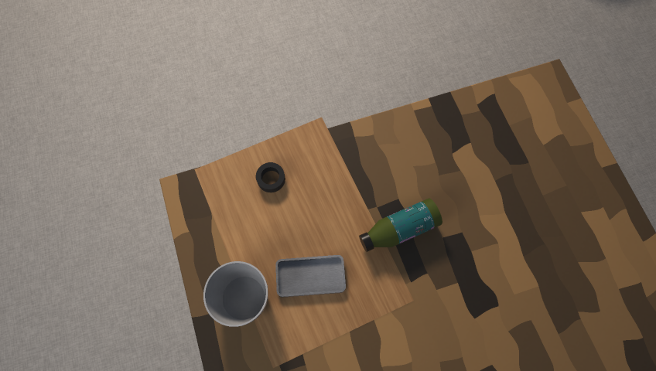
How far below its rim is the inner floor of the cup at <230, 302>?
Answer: 0.073 m
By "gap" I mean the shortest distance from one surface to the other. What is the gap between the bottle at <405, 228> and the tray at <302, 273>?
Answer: 0.039 m
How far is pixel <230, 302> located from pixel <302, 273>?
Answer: 0.125 m
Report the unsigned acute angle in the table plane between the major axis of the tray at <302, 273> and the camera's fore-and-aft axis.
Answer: 86 degrees
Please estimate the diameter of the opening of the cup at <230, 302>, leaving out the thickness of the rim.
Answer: 0.091 m
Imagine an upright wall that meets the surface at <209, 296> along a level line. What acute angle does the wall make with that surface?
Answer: 7 degrees
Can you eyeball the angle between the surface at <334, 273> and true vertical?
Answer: 90 degrees
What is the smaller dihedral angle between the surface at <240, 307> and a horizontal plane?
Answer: 0 degrees
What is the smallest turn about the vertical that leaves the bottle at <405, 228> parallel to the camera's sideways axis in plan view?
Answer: 24 degrees
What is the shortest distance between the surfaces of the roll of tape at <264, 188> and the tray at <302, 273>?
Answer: 0.121 m
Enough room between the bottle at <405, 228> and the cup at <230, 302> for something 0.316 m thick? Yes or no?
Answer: no
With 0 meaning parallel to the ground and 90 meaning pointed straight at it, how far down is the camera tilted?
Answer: 72 degrees
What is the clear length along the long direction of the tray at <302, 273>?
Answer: 0.105 m
